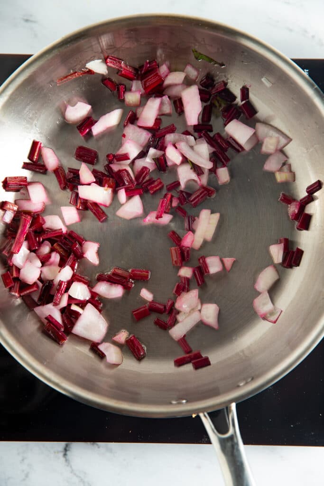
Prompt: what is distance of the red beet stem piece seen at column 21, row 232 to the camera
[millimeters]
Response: 501 millimetres

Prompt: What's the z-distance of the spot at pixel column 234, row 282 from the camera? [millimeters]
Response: 528 millimetres

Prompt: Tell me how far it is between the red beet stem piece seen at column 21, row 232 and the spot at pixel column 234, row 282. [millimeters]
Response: 194 millimetres

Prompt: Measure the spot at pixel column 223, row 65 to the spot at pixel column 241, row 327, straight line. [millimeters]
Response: 236 millimetres

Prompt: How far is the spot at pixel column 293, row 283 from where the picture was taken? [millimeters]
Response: 529 millimetres

